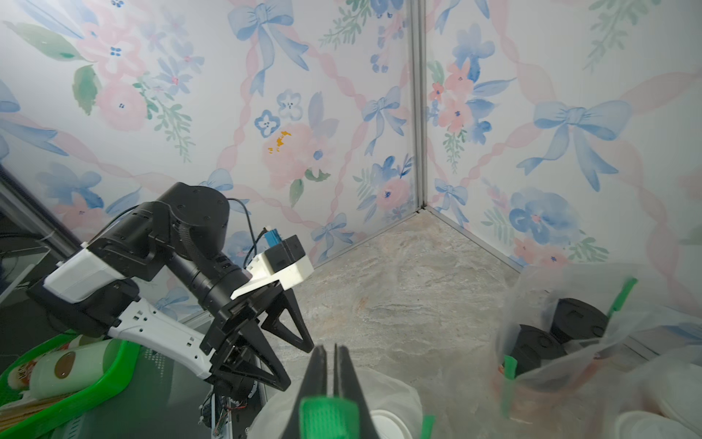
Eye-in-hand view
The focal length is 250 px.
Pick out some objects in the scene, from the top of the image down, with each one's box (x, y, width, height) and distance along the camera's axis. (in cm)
- black cup lid: [550, 298, 58, 46], 37.8 cm
- black cup lid: [510, 324, 56, 52], 36.4 cm
- green plastic basket: [0, 334, 140, 105], 63.0 cm
- white bottle: [29, 339, 91, 60], 61.1 cm

